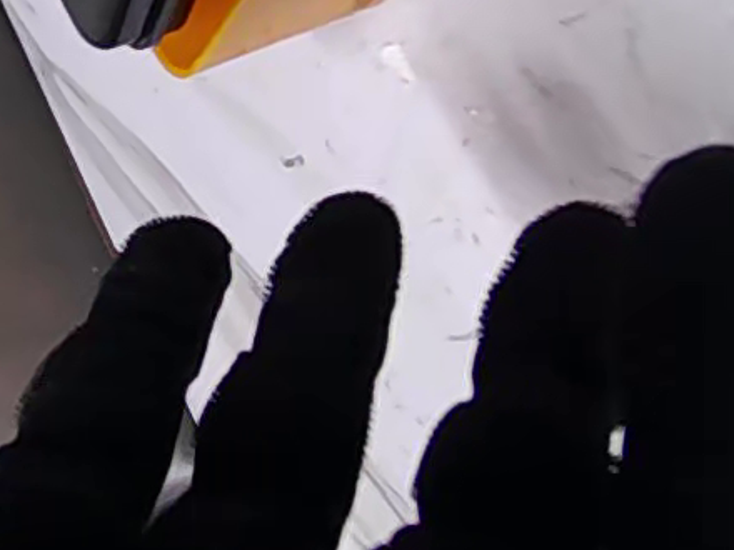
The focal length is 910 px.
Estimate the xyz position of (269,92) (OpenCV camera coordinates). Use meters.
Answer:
(-0.033, -0.061, 0.304)

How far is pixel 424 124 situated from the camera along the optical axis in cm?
25.2

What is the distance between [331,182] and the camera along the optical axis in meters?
0.296

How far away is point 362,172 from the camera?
0.282 m

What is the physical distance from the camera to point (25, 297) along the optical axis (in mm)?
451

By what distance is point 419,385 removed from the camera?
0.299m

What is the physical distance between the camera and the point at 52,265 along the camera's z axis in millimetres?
464

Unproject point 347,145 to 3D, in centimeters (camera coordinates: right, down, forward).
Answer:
(-0.7, -3.9, 28.3)

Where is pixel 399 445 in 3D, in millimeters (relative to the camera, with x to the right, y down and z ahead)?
(8, 56, 321)

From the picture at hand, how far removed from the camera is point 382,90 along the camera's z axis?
26.0 centimetres

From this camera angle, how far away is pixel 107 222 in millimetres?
469

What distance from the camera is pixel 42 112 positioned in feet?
1.594
